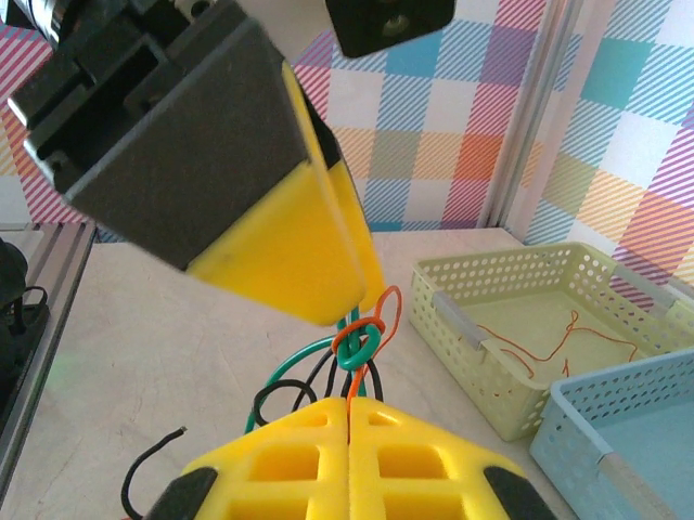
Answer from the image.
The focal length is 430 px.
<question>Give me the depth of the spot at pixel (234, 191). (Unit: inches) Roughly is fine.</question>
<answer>3 inches.</answer>
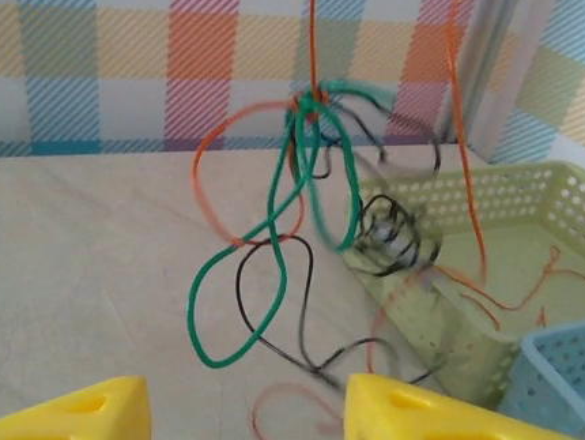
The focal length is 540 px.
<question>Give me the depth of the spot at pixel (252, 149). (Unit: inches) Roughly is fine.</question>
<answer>31 inches.</answer>
